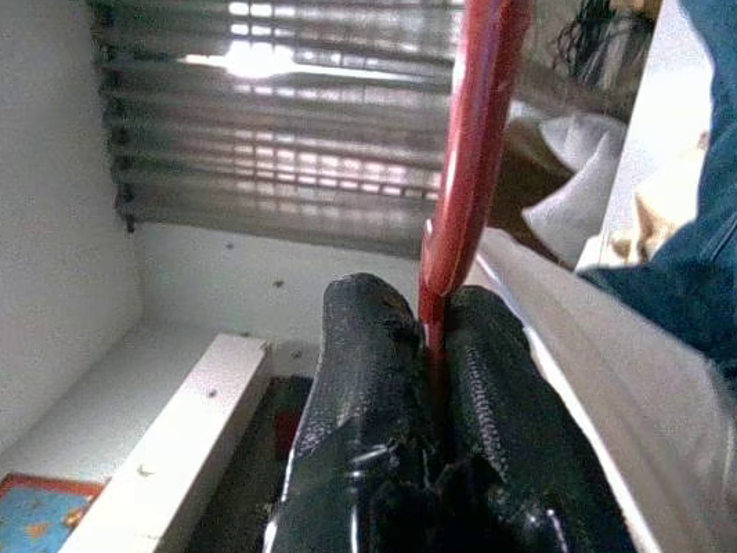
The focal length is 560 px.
### How far does the spot at pixel x=437, y=393 lie from the point of view of this shot?
7.1 centimetres

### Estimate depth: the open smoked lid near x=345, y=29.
no open smoked lid visible

### I'd like the distance from the camera to the spot at pixel x=542, y=404.
6.6 centimetres

### Given the spot at pixel x=614, y=277 and the red bar near x=481, y=108, return the one closer to the camera.
the red bar near x=481, y=108

